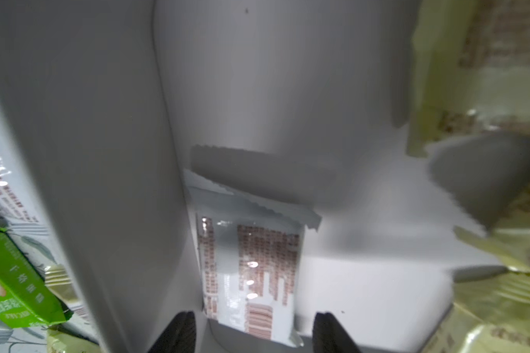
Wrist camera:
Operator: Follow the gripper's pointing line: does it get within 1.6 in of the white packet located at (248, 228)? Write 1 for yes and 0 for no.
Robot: 1
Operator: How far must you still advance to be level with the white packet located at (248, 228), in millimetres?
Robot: The white packet located at (248, 228): 14 mm.
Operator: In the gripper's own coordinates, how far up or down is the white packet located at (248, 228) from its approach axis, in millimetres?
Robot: It's 30 mm up.
